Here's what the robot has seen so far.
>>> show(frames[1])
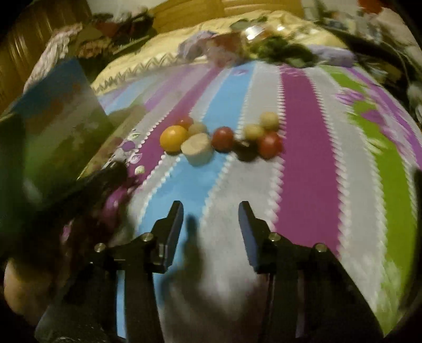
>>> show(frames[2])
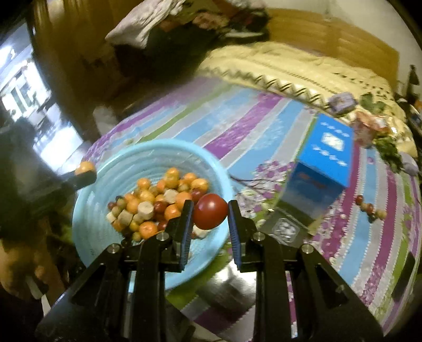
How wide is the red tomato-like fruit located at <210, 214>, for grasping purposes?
The red tomato-like fruit located at <210, 214>: about 0.023 m.
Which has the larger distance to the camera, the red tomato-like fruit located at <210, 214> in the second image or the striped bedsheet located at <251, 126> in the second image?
Farther: the striped bedsheet
